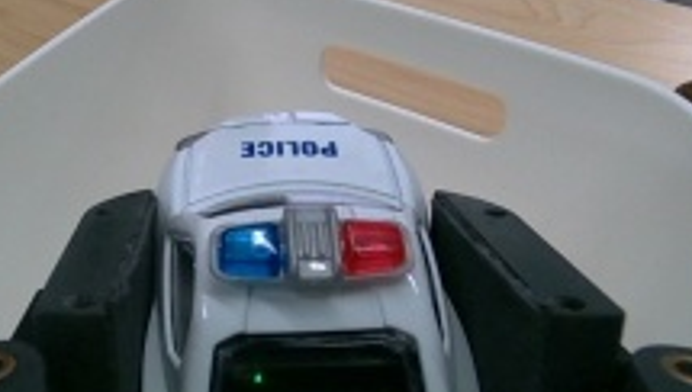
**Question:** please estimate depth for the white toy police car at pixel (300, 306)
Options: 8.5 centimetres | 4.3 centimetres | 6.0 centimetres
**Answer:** 8.5 centimetres

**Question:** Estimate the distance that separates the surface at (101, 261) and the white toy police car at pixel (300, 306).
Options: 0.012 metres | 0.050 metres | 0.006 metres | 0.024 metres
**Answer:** 0.024 metres

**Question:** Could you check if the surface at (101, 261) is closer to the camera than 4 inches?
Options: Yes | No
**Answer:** Yes

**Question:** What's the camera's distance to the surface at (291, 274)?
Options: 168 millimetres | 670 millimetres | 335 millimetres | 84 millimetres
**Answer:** 84 millimetres

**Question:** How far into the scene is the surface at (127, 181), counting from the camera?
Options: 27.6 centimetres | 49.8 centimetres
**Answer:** 27.6 centimetres

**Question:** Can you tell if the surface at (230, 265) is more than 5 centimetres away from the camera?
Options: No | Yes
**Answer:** Yes

